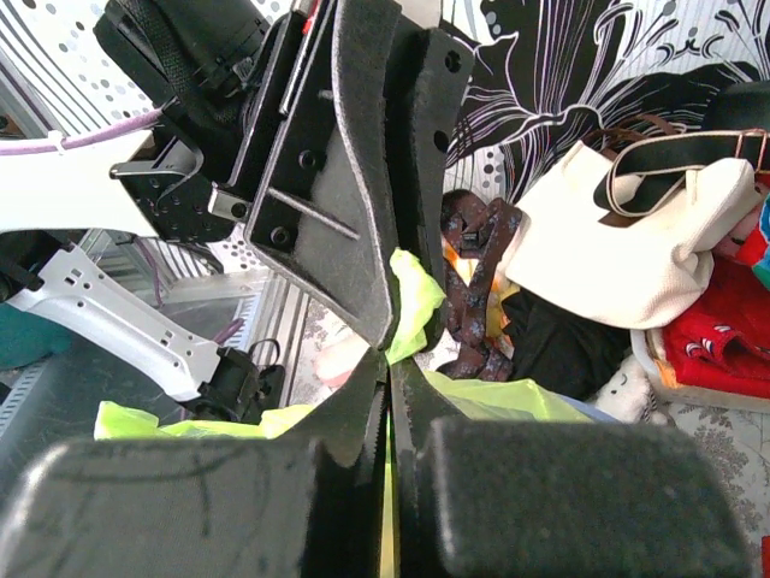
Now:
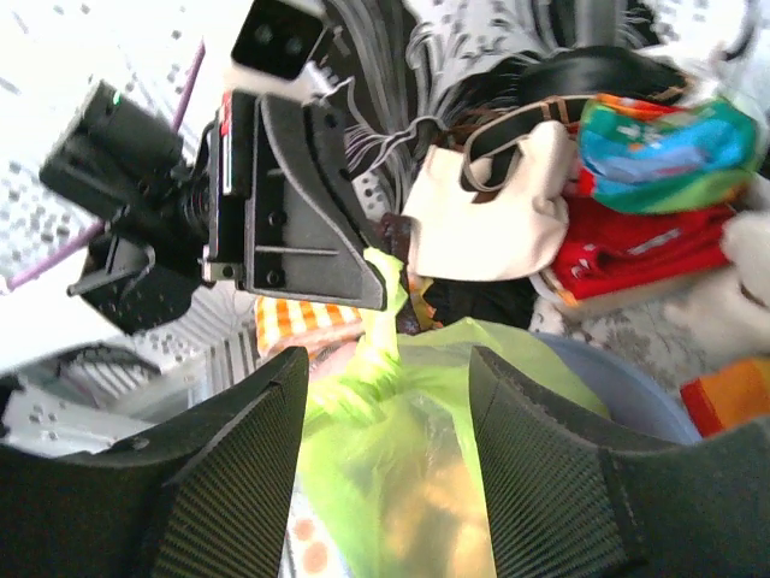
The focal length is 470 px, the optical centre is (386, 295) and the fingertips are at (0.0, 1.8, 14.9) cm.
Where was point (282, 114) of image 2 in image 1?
[366, 13]
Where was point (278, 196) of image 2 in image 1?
[326, 130]
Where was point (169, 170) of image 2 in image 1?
[234, 64]
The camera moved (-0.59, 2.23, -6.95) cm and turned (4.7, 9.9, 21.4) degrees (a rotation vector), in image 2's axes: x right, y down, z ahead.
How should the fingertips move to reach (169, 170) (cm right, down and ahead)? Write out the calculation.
Same point in image 1: (234, 64)
Lens distortion: small
Corrected for the turn = (234, 64) rotated by (-4.7, -9.9, -21.4) degrees = (73, 181)
Shift in x = 73 - 169 = -96 px
Pixels from centre = 73 - 386 = -313 px
Depth = (focal length * move right - pixels from centre * move ahead) / shift = (470 * (-0.59) - (-313) * (-6.95)) / (-96) = (-277.3 - 2175.35) / (-96) = -2452.65 / (-96) = 25.5 cm
Right of the camera ~ -12.0 cm
Down from the camera ~ -6.9 cm
From the fingertips = (right, down, depth) - fingertips = (-12.0, -6.9, 25.5) - (0.0, 1.8, 14.9) = (-12.0, -8.7, 10.6) cm
If I closed now, would that point be between the fingertips? no
